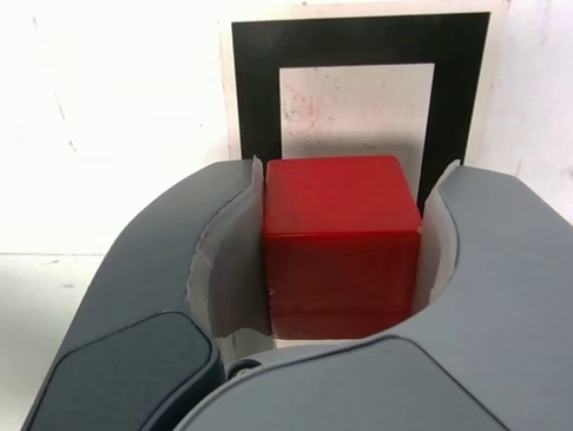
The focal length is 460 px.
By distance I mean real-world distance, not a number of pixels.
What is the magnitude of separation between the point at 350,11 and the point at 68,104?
0.124 meters

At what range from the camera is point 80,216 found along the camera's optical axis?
223 mm

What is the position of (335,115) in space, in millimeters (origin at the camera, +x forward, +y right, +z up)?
(195, 20, 42)

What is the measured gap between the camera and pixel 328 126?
7.77 inches

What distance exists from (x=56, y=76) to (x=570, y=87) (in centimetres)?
21.1

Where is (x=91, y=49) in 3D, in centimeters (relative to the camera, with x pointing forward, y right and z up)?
(18.2, -8.0, 6.8)

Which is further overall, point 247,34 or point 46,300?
point 46,300

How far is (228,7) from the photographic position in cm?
17.4

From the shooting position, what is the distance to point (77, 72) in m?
0.187

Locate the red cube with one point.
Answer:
[338, 243]

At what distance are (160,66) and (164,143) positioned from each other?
0.111 ft

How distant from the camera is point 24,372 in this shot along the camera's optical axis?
284 millimetres

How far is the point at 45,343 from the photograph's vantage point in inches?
10.62

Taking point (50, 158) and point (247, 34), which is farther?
point (50, 158)

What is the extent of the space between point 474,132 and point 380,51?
54 mm

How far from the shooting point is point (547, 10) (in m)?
0.173

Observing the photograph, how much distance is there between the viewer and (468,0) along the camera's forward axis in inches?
6.76

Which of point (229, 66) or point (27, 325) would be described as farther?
point (27, 325)
